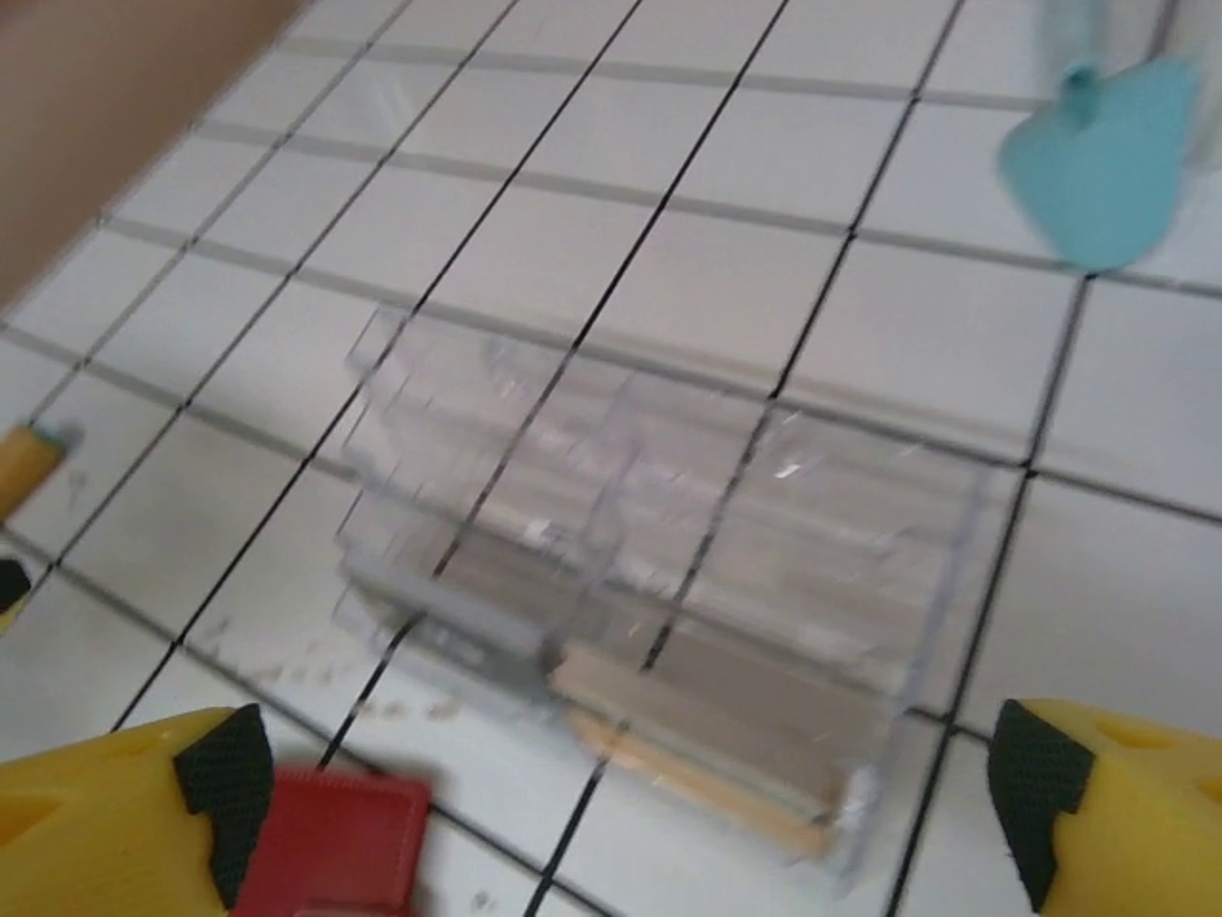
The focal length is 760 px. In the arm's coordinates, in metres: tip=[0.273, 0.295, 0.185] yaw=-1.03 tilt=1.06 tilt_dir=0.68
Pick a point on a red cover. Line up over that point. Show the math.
Red cover: pixel (340, 835)
Spot straight below the gripper: (761, 871)
Gap right in the image ≈ -0.143 m
Gap up in the image ≈ 0.013 m
Image right, in the arm's axes = (cos(yaw), sin(yaw)) = (cos(-1.03), sin(-1.03)) = (0.515, -0.857)
Image up, in the arm's axes = (-sin(yaw), cos(yaw)) = (0.857, 0.515)
Move = gap right × image right + gap up × image up = -0.143 × (0.515, -0.857) + 0.013 × (0.857, 0.515) = (-0.063, 0.129) m
Target = tip + move = (0.273, 0.295) + (-0.063, 0.129) = (0.210, 0.424) m
Distance to move = √((-0.063)² + 0.129²) = 0.144 m
Lined up before the move (within 0.02 m)? 0.144 ≥ 0.02, so no
